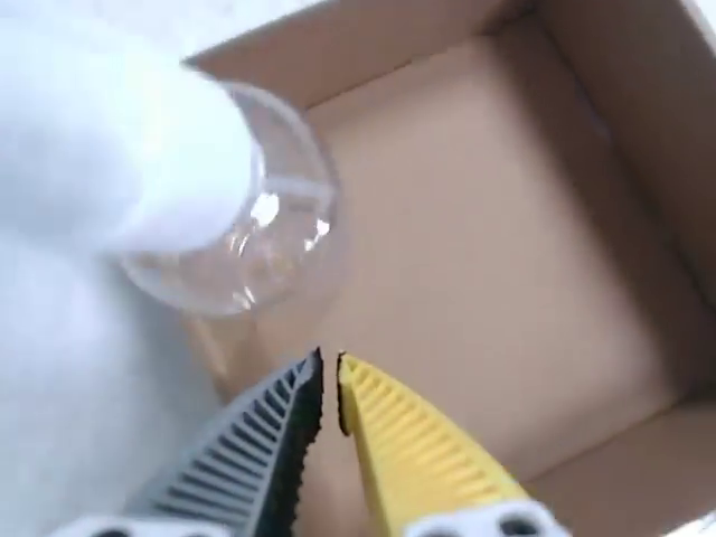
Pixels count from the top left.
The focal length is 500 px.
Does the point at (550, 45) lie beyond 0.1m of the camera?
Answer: Yes.
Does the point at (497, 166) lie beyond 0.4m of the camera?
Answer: No.
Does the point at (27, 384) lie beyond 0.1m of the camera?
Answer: Yes.
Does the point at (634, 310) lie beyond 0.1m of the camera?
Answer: Yes.
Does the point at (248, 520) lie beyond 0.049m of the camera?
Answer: Yes.
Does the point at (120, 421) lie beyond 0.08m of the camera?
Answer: Yes.
